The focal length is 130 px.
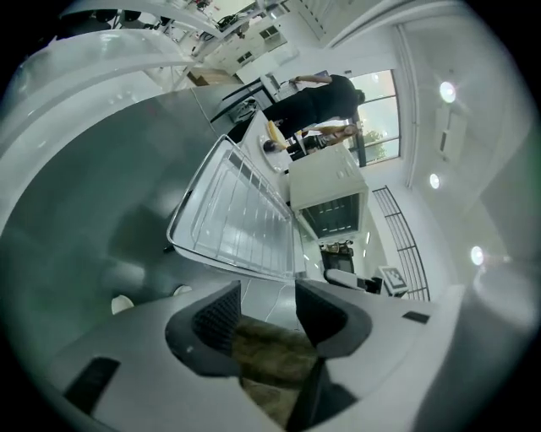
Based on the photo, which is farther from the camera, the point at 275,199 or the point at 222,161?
the point at 275,199

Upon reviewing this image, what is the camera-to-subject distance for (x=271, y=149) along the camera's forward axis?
396mm

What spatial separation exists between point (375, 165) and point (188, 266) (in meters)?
6.24

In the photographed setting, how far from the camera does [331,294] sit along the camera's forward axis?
7.3 cm

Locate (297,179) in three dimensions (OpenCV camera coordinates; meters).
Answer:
(0.110, -0.152, 0.473)

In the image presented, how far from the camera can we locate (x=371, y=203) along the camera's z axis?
4289 millimetres

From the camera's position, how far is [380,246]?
148.19 inches

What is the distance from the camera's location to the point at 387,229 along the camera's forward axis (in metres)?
3.72

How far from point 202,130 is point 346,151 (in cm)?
137.1

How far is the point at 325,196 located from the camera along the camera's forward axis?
0.38 metres

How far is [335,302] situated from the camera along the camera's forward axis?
0.208 feet

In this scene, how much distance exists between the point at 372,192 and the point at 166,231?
623.6 cm

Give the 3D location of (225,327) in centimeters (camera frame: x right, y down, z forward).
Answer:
(-3.5, 8.6, 7.9)

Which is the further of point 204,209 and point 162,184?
point 162,184

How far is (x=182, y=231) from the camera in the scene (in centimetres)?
11.6

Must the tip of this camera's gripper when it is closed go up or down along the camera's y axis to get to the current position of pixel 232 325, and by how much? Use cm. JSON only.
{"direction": "down", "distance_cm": 3.8}

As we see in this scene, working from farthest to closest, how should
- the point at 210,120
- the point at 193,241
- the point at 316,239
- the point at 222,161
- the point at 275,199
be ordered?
the point at 210,120 → the point at 316,239 → the point at 275,199 → the point at 222,161 → the point at 193,241

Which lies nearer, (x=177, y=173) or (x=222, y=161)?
(x=222, y=161)

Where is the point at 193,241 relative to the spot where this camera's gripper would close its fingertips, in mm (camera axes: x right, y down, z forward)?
(-90, -28, 16)

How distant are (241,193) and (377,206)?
228.71 inches

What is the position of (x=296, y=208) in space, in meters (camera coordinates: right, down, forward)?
(0.093, -0.034, 0.435)

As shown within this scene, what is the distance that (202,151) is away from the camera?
105.7cm

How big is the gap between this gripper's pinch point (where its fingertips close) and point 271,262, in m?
0.19

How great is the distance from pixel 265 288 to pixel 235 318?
1.48 metres

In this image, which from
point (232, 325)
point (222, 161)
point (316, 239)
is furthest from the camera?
point (316, 239)

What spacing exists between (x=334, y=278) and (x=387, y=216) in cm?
566.5

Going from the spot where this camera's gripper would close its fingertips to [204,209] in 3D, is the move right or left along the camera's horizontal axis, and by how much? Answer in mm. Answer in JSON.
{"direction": "left", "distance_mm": 98}
